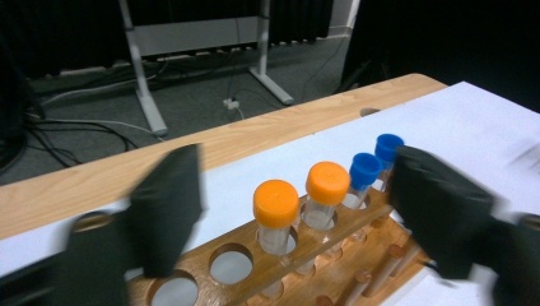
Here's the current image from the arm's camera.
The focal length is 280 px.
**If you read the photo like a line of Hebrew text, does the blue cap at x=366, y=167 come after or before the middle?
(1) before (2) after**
(1)

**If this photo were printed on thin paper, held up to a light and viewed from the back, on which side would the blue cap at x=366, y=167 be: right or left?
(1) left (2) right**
(1)

